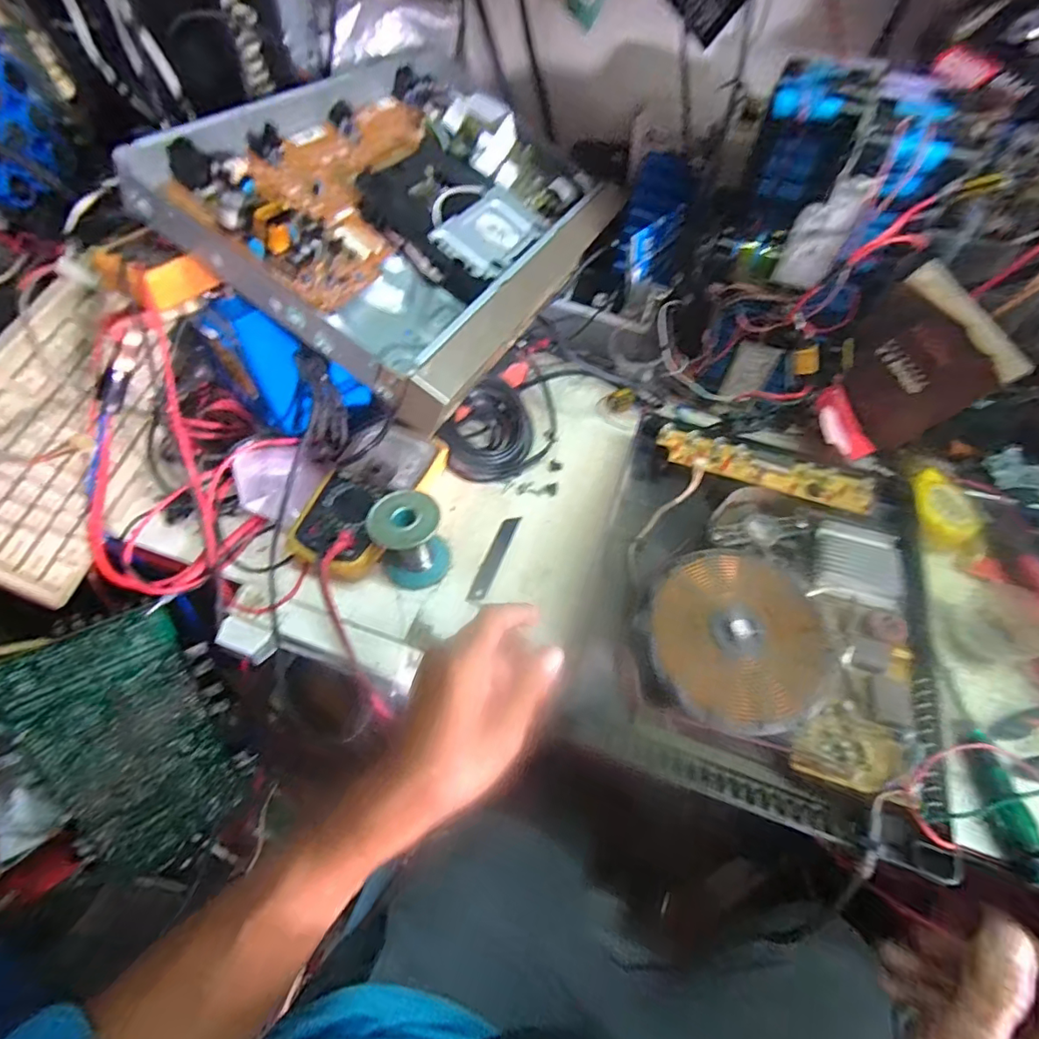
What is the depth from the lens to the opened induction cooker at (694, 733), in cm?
43.6
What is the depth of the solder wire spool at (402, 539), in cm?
46.1
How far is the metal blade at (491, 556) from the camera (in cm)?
49.6
